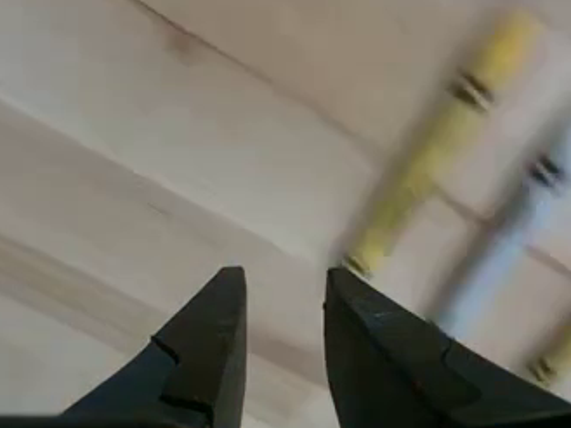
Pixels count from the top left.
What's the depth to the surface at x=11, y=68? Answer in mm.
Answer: 149 millimeters
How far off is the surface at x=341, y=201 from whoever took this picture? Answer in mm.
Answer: 165 millimeters
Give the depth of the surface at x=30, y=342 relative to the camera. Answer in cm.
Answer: 19.9 centimeters
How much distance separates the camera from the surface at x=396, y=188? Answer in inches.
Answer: 6.4 inches
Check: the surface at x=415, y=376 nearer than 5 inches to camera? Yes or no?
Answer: yes
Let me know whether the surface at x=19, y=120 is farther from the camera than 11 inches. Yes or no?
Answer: no
